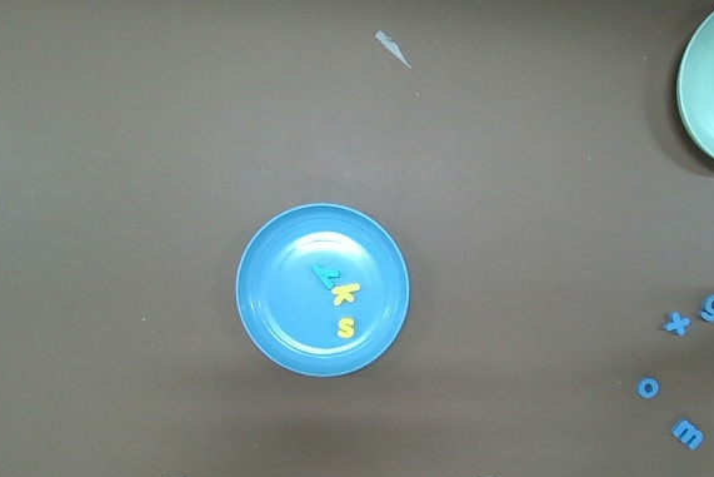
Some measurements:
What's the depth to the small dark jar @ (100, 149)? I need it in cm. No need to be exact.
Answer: not found
